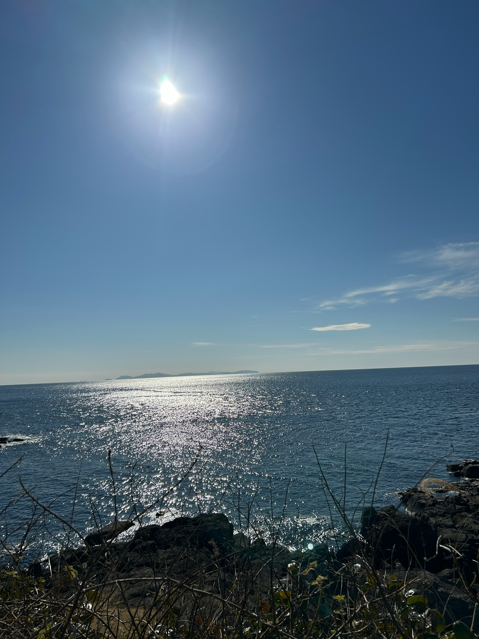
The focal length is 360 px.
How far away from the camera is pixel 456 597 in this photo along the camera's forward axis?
4.20 m

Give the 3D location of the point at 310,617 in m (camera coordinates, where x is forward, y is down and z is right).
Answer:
(6.17, 5.06, 1.21)

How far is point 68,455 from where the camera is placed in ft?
134

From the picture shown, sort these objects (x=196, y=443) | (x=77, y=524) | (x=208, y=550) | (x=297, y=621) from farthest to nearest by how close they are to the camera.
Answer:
(x=196, y=443) > (x=77, y=524) > (x=208, y=550) > (x=297, y=621)

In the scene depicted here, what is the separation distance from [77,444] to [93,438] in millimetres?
4627

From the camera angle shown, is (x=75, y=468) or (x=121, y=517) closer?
(x=121, y=517)

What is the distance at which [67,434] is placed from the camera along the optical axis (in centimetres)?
5697

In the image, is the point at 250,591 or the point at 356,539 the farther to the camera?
the point at 250,591

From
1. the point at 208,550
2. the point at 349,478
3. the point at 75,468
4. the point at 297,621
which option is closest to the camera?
the point at 297,621

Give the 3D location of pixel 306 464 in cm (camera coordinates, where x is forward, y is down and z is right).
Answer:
(3266, 1302, 597)

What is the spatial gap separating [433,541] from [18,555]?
713 inches

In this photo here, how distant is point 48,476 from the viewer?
32.4m

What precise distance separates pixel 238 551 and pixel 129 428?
64770mm

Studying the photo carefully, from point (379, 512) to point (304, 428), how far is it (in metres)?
52.2

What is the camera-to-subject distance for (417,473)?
28.9 m

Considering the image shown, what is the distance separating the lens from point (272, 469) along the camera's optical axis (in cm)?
3189

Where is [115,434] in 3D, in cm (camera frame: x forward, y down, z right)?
(5553, 1759, -1898)

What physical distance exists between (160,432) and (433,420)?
41.5 metres

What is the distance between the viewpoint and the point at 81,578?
276cm

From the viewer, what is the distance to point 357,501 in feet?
77.5

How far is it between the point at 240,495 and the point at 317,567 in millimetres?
11993

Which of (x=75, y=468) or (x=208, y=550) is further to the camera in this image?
(x=75, y=468)

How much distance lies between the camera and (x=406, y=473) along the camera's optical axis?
1156 inches
